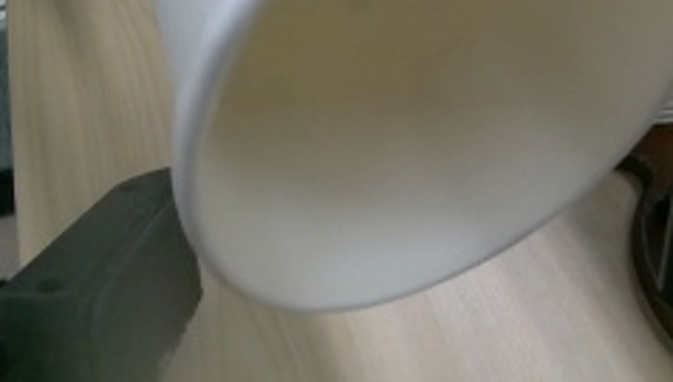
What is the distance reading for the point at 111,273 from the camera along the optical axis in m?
0.069

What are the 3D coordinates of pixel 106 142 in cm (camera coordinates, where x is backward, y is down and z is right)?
(-26.6, -2.1, -9.7)

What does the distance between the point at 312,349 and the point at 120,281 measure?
15.1 centimetres

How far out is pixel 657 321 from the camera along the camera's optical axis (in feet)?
0.687

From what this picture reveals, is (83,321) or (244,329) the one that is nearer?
(83,321)

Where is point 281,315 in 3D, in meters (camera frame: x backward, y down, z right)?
(-0.221, 0.044, -0.019)

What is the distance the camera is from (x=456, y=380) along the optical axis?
0.205 metres

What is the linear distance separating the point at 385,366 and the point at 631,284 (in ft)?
0.306

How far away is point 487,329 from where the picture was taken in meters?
0.213

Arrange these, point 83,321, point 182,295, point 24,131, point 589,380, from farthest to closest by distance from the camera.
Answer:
point 24,131 → point 589,380 → point 182,295 → point 83,321

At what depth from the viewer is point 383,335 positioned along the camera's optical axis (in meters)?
0.215

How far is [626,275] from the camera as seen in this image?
21.8 cm

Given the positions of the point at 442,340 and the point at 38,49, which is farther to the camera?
the point at 38,49

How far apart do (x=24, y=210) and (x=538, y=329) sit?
20.1 cm

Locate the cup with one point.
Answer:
(442, 63)

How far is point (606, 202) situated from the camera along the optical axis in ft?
0.766

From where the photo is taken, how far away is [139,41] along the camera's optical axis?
0.296m

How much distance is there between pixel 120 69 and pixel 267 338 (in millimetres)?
149
